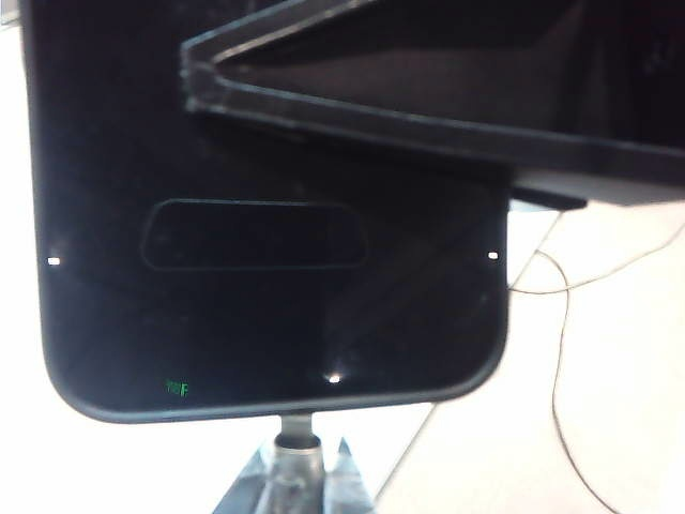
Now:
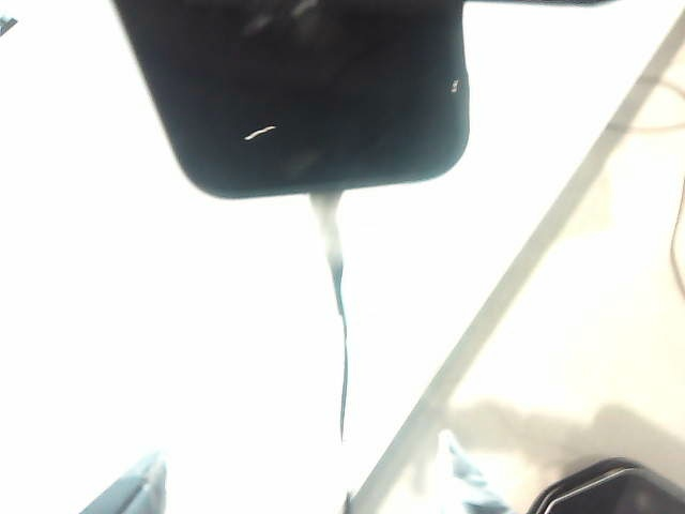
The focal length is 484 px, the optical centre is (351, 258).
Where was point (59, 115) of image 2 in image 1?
out of view
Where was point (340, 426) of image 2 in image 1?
out of view
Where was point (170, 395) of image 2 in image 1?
out of view
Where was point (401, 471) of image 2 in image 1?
out of view
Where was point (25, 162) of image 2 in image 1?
out of view
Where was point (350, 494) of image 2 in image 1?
out of view
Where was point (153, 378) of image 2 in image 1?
out of view
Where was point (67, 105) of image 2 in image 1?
out of view
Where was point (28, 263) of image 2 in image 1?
out of view
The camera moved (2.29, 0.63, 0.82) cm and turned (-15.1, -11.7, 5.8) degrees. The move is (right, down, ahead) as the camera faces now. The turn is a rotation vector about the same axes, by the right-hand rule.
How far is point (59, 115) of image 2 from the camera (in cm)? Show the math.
Same point in image 1: out of view, so can't triangulate
Depth ≈ 45.5 cm
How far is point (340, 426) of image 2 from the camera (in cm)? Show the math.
Same point in image 1: out of view, so can't triangulate
Depth ≈ 29.4 cm
